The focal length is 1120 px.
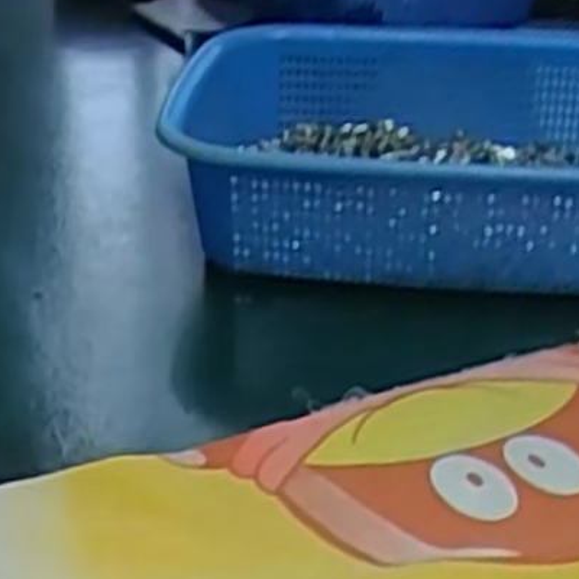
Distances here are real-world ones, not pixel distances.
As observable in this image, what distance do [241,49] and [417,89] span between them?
11.4 centimetres

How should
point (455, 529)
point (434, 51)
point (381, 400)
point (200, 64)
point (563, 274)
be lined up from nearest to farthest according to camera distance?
point (455, 529)
point (381, 400)
point (563, 274)
point (200, 64)
point (434, 51)

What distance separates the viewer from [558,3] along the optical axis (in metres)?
0.880

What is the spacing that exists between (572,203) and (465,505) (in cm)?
15.6

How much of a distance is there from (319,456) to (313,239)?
5.09 inches

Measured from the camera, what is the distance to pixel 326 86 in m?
0.643

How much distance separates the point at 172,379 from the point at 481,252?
160 millimetres

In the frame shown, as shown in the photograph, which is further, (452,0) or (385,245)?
(452,0)

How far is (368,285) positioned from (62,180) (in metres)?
0.226

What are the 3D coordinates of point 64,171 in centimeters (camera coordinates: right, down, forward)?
(-13.1, -6.9, 65.9)

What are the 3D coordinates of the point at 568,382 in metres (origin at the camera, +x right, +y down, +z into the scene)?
(0.115, 0.038, 0.462)

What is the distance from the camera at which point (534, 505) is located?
39.9 cm

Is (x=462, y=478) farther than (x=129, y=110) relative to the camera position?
No

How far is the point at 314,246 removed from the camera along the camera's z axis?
1.723ft

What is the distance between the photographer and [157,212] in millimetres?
612

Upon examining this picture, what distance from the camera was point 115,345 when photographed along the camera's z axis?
1.658ft

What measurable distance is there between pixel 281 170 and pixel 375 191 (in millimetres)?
42

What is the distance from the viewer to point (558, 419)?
1.449 feet

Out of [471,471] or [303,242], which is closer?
[471,471]

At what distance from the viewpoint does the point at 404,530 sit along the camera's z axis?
0.392m

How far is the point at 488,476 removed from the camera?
409 millimetres

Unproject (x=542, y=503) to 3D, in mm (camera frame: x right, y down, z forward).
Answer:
(90, 76, 399)

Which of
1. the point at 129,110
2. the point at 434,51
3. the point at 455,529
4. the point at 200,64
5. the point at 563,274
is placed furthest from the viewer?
the point at 129,110
